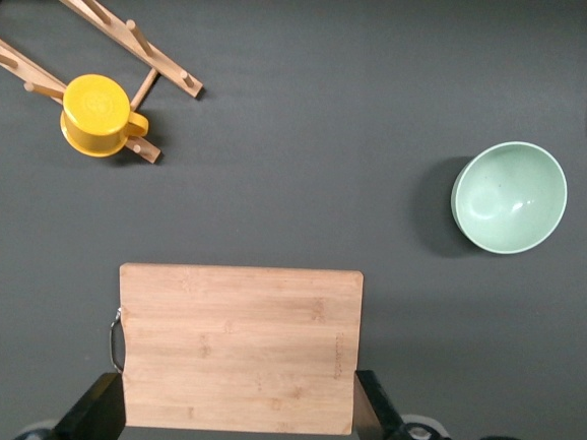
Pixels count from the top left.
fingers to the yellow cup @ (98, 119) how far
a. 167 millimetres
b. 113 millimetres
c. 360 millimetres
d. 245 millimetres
c
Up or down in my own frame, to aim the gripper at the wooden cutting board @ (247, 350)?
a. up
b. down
b
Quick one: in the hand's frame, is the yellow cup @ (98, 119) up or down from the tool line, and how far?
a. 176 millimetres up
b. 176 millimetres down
a
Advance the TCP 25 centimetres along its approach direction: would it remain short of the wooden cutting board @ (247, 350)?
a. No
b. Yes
b
